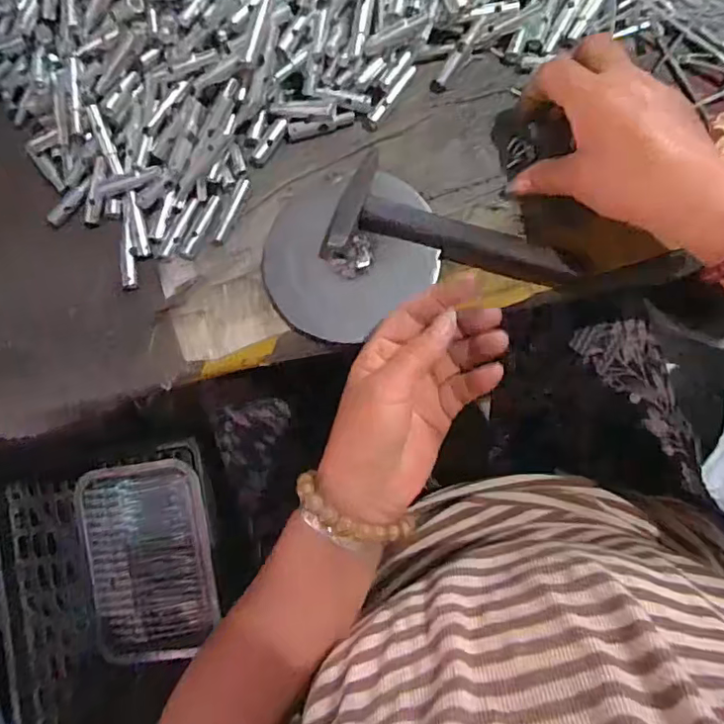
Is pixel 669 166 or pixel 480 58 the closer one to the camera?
pixel 669 166

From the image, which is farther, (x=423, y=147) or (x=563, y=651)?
(x=423, y=147)

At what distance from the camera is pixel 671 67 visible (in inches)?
15.51

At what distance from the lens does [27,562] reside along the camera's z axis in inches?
32.40

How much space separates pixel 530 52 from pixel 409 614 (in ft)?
1.302

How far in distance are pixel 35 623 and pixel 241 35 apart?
0.844 m

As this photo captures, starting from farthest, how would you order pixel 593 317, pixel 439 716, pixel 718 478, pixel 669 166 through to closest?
pixel 718 478, pixel 593 317, pixel 669 166, pixel 439 716

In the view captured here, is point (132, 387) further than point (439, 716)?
Yes

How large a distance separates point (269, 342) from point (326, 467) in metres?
0.125

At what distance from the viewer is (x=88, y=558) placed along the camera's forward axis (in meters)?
0.782

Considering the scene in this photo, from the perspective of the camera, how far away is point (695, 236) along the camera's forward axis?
304 millimetres

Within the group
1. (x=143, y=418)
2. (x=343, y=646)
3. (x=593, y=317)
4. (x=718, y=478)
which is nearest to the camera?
(x=343, y=646)

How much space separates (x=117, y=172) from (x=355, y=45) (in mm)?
202

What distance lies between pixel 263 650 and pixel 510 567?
159mm

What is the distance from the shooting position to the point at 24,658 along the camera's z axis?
0.820 m

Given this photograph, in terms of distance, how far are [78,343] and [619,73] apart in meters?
0.428

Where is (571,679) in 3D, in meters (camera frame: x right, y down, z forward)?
(0.101, 0.153, 0.270)

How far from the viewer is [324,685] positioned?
33.2 centimetres

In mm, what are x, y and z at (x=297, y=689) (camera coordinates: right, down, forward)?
(-41, 205, 350)

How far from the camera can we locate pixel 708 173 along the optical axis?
300 millimetres

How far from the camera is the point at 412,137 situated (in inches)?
16.39

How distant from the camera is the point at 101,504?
77.9 centimetres

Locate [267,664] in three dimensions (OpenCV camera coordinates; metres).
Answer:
(-0.057, 0.183, 0.339)
